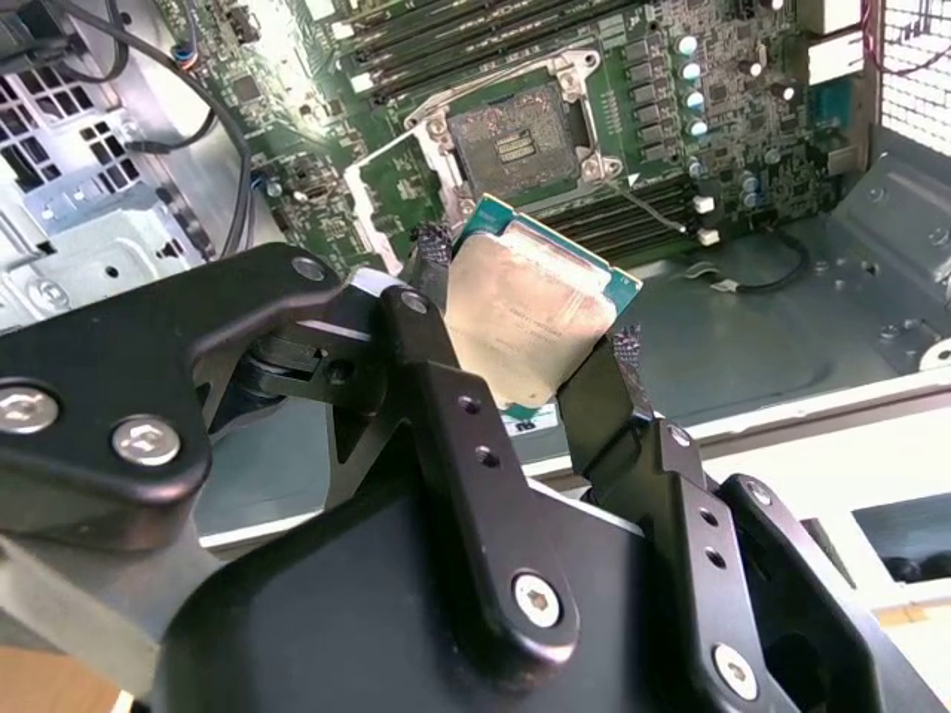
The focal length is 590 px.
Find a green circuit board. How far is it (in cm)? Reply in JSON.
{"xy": [324, 80], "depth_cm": 29.6}
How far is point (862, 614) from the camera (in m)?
0.091
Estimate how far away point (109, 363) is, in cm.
6.8
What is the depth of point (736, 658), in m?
0.069
